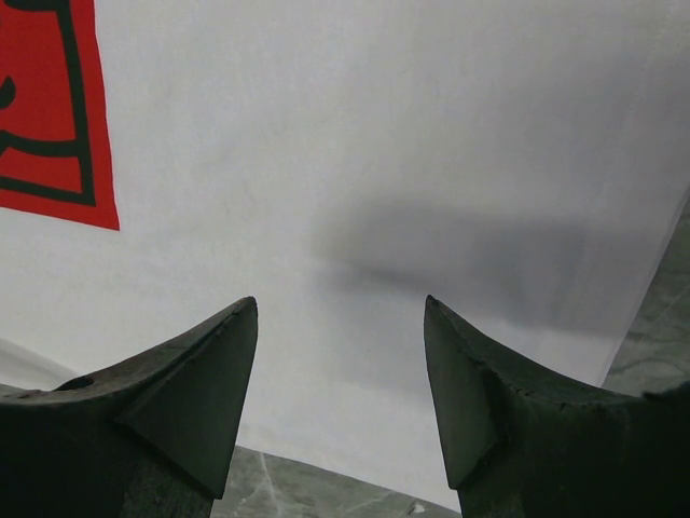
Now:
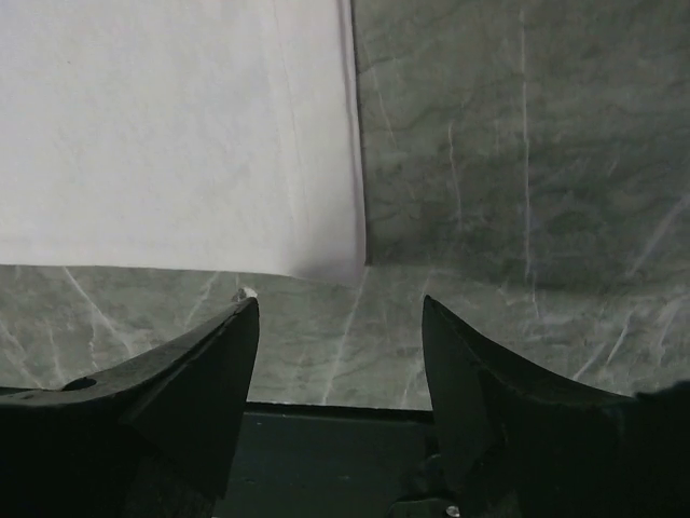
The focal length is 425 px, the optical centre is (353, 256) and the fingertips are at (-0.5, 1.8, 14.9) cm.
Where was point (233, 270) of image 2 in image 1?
[413, 495]
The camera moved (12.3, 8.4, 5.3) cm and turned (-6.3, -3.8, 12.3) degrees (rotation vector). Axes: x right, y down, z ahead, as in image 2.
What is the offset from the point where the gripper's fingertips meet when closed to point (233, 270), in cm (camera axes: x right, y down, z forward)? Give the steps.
Same point in image 1: (413, 495)
Lens distortion: small
Corrected for the turn = (413, 495) rotated by (6.3, 3.8, -12.3) degrees = (481, 420)
Disparity in x = 481 − 233 = 248 px
Pixels from centre = 481 − 353 = 128 px
Depth = (focal length × move right − pixels from centre × move ahead) / disparity = (425 × 12.3 − 128 × 5.3) / 248 = (5227.5 − 678.4) / 248 = 4549.1 / 248 = 18.3 cm
Right of the camera = (x − centre x) × depth / focal length = (233 − 353) × 18.3 / 425 = -5.2 cm
Down from the camera = (y − centre y) × depth / focal length = (270 − 256) × 18.3 / 425 = 0.6 cm
Offset = (right, down, depth) − fingertips = (-5.2, 0.6, 18.3) − (-0.5, 1.8, 14.9) = (-4.7, -1.2, 3.4) cm
Is that point where the fingertips would close? no
